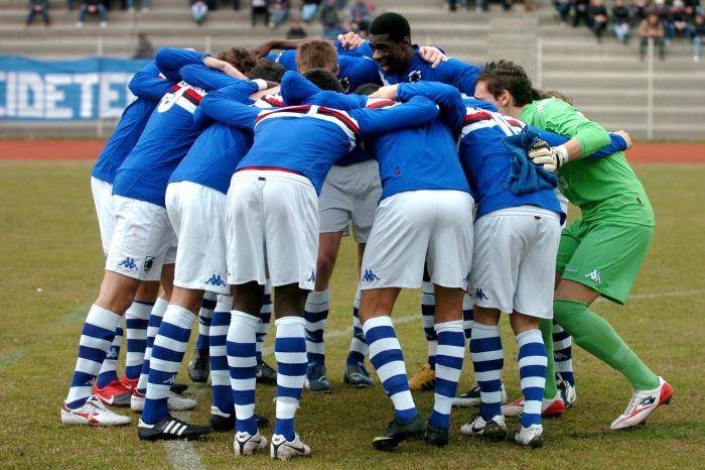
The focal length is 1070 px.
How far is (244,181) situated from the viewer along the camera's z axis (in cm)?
602

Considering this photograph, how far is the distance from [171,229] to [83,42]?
2789 centimetres

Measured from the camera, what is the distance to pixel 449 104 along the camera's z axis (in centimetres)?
639

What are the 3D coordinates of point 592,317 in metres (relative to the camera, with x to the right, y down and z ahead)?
(1.50, 0.51, 6.71)

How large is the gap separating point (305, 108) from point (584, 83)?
27.5m

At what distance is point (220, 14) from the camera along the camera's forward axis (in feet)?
115

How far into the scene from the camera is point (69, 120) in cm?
3036

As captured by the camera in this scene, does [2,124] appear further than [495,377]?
Yes

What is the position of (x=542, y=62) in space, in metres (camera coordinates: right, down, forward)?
(5.78, -5.26, 32.69)

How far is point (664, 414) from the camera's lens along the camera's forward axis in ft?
22.8

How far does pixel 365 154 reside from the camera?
7918 mm

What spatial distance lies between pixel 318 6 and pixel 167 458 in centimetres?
3000

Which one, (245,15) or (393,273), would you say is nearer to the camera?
(393,273)

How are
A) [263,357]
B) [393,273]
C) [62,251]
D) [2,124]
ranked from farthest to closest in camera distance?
[2,124] > [62,251] > [263,357] > [393,273]

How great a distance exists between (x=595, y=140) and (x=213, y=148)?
7.68 ft

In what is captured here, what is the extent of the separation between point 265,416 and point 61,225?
983 centimetres

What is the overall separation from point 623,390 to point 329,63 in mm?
3092

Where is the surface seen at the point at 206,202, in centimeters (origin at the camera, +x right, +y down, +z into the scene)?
(-88, -20, 646)

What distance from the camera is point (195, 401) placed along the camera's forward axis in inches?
290

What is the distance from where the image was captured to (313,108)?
6.27 meters

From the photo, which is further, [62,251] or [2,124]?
[2,124]

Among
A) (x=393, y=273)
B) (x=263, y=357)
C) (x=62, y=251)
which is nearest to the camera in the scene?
(x=393, y=273)

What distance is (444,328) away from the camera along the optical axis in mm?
6324
